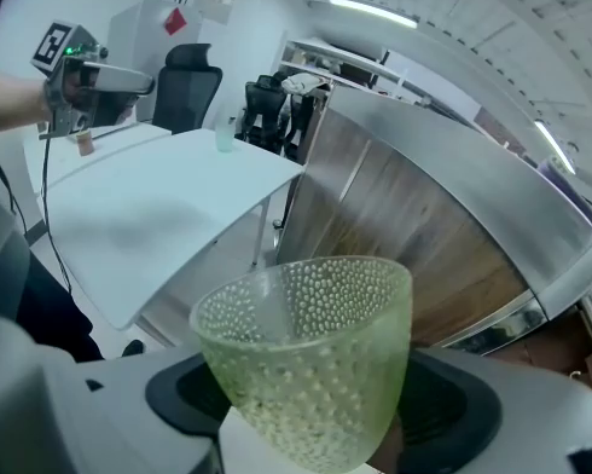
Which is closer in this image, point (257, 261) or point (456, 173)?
point (456, 173)

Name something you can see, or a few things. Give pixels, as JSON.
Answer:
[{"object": "green dotted glass cup", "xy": [308, 350]}]

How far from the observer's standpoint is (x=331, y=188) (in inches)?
19.01

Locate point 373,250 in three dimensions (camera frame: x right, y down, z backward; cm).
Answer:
(13.8, 2.4, -30.3)

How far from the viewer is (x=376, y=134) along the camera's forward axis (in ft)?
1.018

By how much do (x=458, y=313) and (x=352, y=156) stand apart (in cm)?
37.1

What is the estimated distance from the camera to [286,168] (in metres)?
0.719

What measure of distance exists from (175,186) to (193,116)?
2.741ft

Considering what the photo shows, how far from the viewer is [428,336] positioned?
17.6 cm

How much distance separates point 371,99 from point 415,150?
0.197 metres

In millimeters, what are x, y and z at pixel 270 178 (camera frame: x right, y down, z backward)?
(-92, -204, -623)

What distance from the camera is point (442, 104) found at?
1.923 meters

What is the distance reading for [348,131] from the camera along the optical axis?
41.4cm

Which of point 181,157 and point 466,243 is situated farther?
point 181,157

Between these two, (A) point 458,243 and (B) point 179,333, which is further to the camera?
(B) point 179,333

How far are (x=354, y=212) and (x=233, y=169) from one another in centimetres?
44.3

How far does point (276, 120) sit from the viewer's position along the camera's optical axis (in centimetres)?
214.0

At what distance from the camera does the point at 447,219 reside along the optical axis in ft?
0.573
